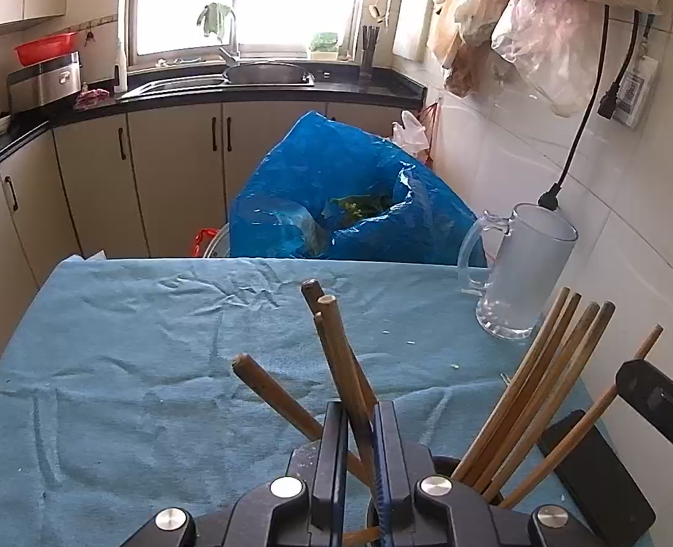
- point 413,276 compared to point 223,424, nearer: point 223,424
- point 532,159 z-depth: 65.0 cm
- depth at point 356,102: 124.8 cm
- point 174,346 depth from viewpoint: 36.6 cm
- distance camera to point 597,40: 39.8 cm
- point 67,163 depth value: 119.6 cm
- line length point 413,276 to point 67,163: 146.2 cm
